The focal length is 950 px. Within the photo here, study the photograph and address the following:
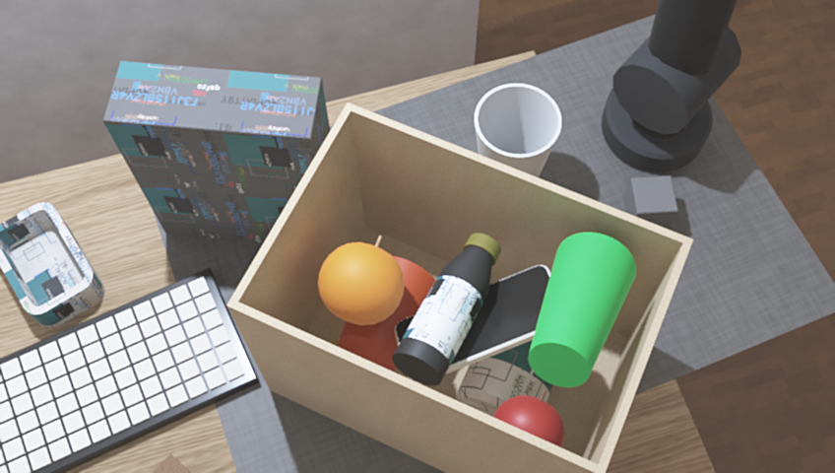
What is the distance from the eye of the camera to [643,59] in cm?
89.8

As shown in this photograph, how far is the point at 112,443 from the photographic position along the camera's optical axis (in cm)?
87.3

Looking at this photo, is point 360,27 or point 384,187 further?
point 360,27

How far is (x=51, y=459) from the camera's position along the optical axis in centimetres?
86.6

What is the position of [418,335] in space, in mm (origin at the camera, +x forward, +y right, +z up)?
(740, 1, -77)

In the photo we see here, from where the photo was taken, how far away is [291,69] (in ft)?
4.34

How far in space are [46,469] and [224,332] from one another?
0.657 feet

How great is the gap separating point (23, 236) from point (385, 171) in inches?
15.59

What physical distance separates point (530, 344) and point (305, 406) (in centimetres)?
22.4

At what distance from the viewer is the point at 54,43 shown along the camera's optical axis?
1.14 metres

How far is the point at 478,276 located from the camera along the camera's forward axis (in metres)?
0.77

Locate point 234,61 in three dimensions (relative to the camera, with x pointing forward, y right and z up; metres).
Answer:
(1.271, -0.245, 0.235)

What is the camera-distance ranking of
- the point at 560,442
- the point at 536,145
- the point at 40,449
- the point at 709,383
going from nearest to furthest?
the point at 560,442
the point at 40,449
the point at 536,145
the point at 709,383

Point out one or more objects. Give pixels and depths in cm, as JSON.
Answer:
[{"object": "bottle", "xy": [447, 312], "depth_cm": 75.1}]

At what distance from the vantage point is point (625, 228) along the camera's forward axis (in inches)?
29.52

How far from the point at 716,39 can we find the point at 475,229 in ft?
0.91

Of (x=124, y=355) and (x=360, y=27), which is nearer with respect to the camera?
(x=124, y=355)

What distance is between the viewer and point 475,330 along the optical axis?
2.565 ft
